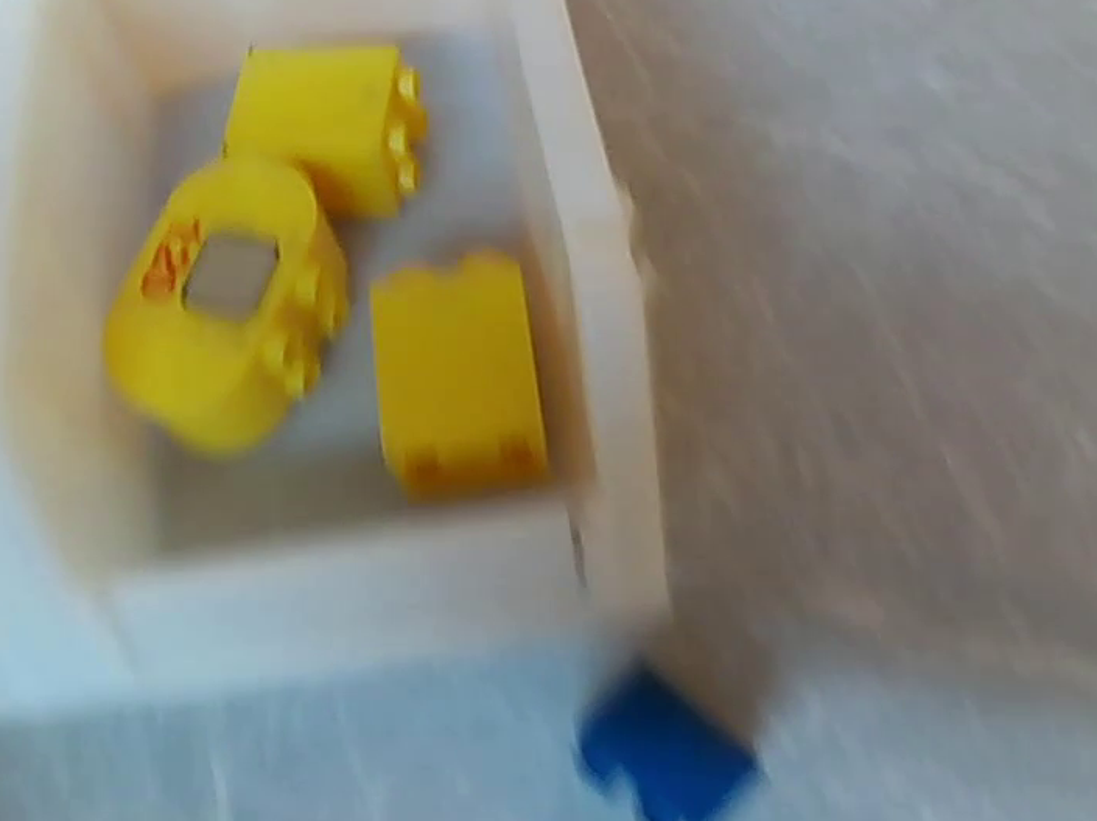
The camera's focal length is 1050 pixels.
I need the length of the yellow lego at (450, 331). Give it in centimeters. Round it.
5
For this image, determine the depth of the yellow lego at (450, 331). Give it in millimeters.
217
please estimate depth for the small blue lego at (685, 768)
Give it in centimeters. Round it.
19
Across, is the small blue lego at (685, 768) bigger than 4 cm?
Nope.
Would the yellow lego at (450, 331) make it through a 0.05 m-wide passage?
Yep.
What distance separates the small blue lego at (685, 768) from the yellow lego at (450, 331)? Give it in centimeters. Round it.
10
